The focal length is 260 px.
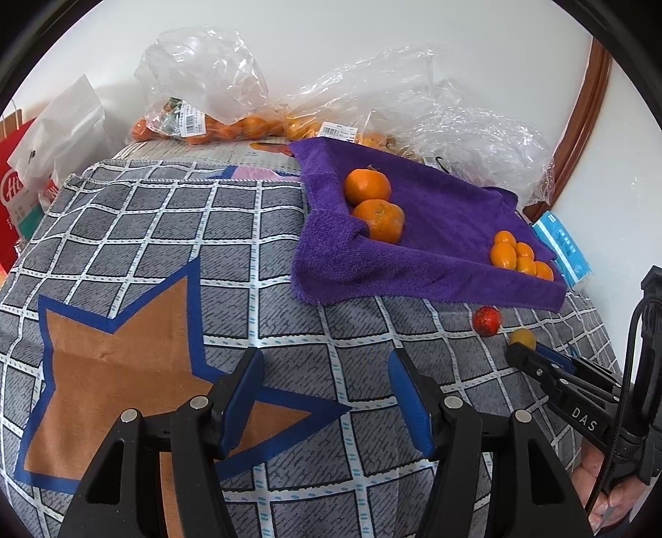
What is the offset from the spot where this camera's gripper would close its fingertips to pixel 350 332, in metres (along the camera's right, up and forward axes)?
(0.014, 0.009, 0.016)

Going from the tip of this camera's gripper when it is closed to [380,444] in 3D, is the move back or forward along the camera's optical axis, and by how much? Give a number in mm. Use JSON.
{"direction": "back", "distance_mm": 27}

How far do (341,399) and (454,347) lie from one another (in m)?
0.093

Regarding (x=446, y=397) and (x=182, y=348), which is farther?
(x=182, y=348)

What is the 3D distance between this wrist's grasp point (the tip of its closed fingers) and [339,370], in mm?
11

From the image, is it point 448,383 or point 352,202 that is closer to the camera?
point 448,383

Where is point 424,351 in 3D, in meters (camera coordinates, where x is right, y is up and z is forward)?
(0.060, -0.039, 0.146)

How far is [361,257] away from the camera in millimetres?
136

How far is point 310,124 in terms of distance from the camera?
327mm

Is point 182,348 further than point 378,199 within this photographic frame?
No

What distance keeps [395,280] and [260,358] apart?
0.097 meters

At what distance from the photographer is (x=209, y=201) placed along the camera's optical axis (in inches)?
7.50

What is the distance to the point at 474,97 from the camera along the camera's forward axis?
35.0 cm

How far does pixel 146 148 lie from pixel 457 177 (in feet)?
1.577

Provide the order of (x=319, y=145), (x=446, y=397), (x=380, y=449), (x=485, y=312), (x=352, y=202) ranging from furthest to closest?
(x=319, y=145) → (x=352, y=202) → (x=485, y=312) → (x=380, y=449) → (x=446, y=397)

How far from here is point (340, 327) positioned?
0.147 metres

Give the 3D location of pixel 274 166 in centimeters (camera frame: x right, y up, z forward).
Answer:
(-5.9, 13.8, 26.3)

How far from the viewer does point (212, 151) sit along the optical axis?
0.257m

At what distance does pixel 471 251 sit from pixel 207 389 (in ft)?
0.903

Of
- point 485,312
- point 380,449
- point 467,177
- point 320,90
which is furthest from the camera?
point 467,177

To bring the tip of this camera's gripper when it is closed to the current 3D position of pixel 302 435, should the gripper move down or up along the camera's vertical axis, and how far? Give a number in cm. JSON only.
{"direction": "down", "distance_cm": 3.1}

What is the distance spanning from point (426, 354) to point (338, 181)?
0.142 m

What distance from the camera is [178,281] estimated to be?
0.134m

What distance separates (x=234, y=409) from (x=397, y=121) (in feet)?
1.442

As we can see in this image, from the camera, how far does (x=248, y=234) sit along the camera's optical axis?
0.175 metres

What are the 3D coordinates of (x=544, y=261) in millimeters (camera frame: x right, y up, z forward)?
(305, 37, 258)

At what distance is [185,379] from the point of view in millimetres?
101
